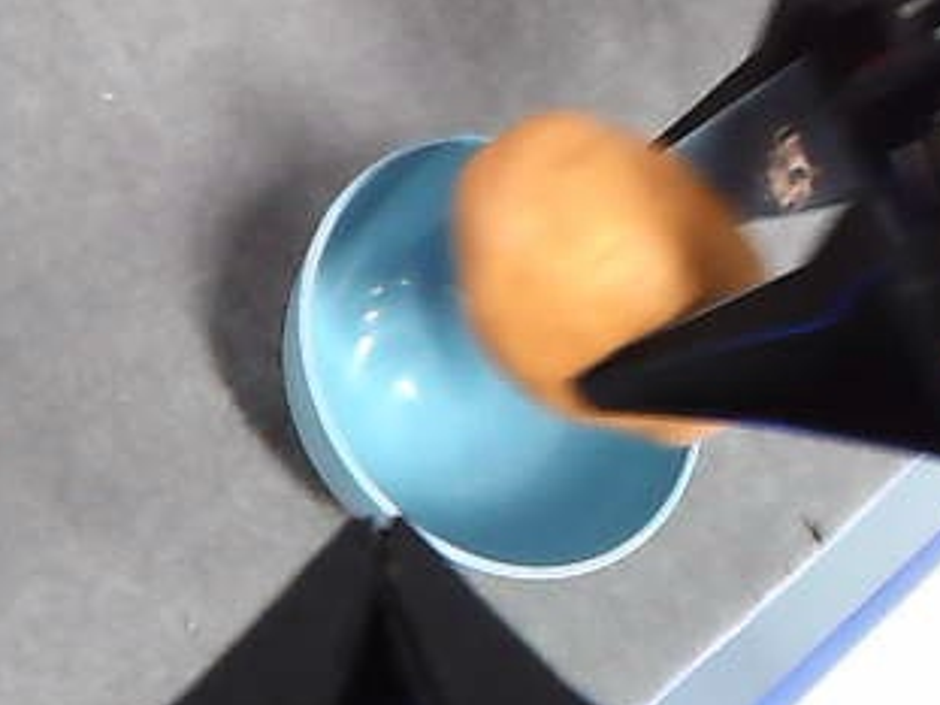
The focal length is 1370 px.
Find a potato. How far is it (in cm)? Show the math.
Position in the image: (593, 264)
Edge pixels: (559, 409), (637, 138)
Span in pixels = √((637 − 559)² + (409 − 138)²) = 282 px
Real span ≈ 6.2 cm
Depth = focal length × real span ÷ span in pixels = 1370 × 6.2 ÷ 282 = 30.1 cm
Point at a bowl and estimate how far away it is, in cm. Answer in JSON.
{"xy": [430, 409], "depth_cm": 39.9}
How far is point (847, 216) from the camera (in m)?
0.271
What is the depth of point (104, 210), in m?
0.382
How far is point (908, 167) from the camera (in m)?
0.264
